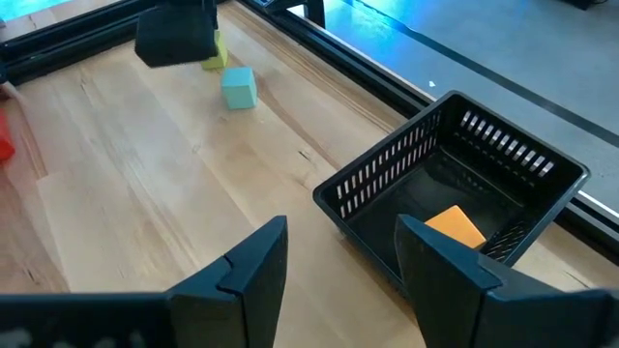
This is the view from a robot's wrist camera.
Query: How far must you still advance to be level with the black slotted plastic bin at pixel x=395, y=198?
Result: 14.6 centimeters ahead.
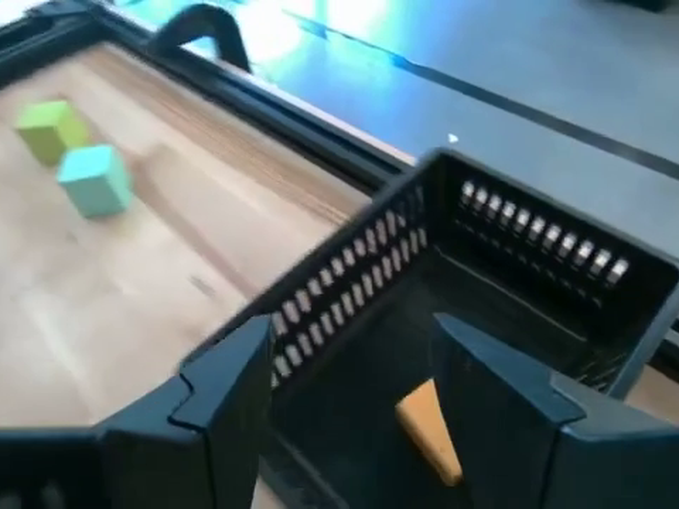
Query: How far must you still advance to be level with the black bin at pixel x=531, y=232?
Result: 10.1 centimeters ahead.
